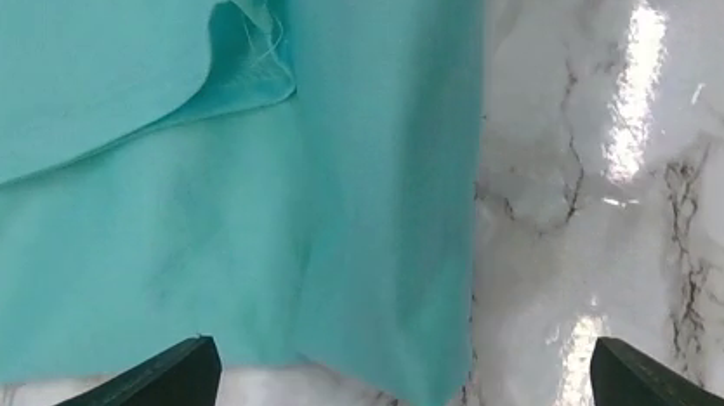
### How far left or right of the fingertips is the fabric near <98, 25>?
10.1 cm to the left, roughly.

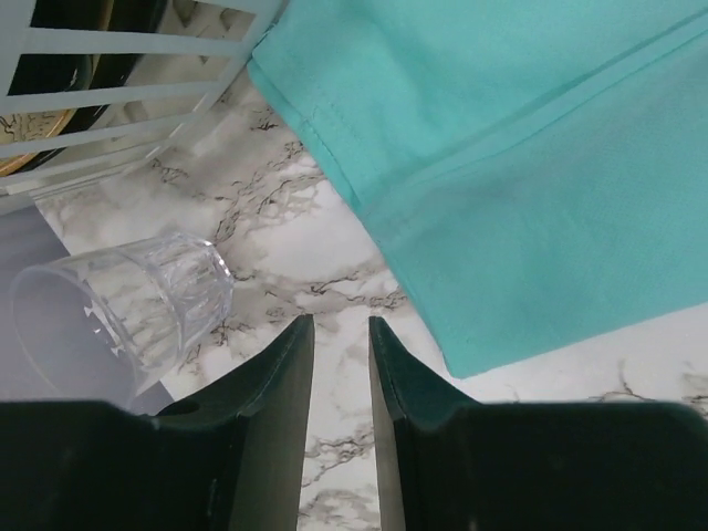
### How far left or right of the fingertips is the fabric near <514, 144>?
7.3 cm to the right, roughly.

